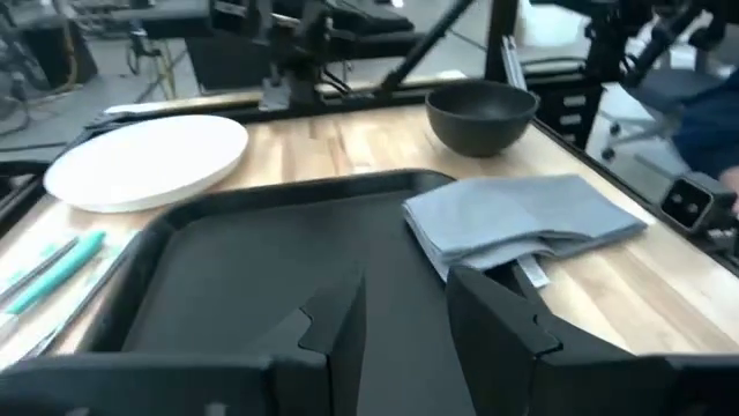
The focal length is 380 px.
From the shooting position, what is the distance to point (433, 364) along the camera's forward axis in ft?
0.88

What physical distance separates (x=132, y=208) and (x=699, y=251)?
23.57 inches

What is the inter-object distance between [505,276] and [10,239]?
53.5cm

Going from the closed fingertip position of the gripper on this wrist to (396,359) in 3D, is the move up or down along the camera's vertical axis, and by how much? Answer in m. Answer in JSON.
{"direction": "down", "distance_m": 0.090}

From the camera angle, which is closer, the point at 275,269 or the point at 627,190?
the point at 275,269

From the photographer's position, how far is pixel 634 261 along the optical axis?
34.5cm

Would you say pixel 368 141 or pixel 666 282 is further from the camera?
pixel 368 141

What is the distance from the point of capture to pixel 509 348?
2.62 inches

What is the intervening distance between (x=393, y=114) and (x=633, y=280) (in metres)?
0.48

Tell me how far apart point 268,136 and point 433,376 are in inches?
19.44

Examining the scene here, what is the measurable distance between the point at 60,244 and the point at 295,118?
15.78 inches

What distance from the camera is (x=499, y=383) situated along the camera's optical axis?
7.2 cm

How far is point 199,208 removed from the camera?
1.452 feet

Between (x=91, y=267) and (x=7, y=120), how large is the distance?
3.75 meters

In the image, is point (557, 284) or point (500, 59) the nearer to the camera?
point (557, 284)

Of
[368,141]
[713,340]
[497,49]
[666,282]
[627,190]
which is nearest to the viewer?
[713,340]

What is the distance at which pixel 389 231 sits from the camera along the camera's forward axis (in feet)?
1.32

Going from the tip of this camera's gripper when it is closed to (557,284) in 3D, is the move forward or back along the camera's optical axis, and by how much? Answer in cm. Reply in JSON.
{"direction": "forward", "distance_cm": 21.6}

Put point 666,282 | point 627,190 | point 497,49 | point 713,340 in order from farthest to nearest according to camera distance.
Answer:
point 497,49 → point 627,190 → point 666,282 → point 713,340

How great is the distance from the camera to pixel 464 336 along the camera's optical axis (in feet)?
0.29

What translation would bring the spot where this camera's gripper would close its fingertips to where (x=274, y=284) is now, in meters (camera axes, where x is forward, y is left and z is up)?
(0.236, 0.101, -0.049)

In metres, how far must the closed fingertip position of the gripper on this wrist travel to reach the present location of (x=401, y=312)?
0.21

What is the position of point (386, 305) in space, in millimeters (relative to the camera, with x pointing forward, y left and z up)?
(315, -11, -79)

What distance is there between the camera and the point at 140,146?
573 millimetres

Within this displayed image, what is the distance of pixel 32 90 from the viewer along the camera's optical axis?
3.04 metres

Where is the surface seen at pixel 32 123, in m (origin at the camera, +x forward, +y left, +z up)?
(2.881, 2.648, 0.687)

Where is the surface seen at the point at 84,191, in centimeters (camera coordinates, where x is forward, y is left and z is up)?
(46.2, 35.9, 2.5)
